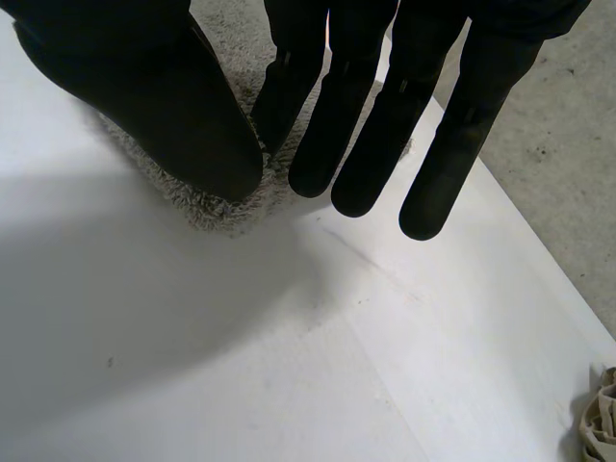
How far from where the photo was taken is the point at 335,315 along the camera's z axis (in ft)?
0.574

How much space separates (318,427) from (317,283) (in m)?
0.063

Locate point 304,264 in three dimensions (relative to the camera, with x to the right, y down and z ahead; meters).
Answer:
(0.000, 0.017, 0.181)

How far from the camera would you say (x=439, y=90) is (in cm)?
65.7

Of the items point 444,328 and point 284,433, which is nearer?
point 284,433

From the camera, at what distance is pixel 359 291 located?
0.643 ft

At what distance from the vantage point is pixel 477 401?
211 millimetres

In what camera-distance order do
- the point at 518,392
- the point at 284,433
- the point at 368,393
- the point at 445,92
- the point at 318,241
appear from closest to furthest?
the point at 284,433 → the point at 368,393 → the point at 318,241 → the point at 518,392 → the point at 445,92

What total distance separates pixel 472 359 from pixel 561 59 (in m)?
0.530

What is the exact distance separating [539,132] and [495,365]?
1.540 ft

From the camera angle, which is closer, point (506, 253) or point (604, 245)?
point (506, 253)

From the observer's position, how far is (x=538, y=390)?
0.886ft

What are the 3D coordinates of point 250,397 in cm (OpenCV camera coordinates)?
(-1.8, 5.7, 12.8)

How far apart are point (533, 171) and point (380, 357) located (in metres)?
0.544

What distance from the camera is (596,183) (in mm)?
545

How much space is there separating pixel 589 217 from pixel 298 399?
0.600 metres

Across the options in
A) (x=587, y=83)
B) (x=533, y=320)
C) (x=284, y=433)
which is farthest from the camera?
(x=587, y=83)

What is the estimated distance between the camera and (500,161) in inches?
24.24

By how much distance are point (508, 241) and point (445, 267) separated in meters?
0.217

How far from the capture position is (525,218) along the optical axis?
60.5 centimetres

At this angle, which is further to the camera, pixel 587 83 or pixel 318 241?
pixel 587 83

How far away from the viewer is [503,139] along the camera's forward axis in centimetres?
60.9

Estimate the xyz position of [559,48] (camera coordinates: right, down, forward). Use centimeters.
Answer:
(37.2, -26.2, 54.8)
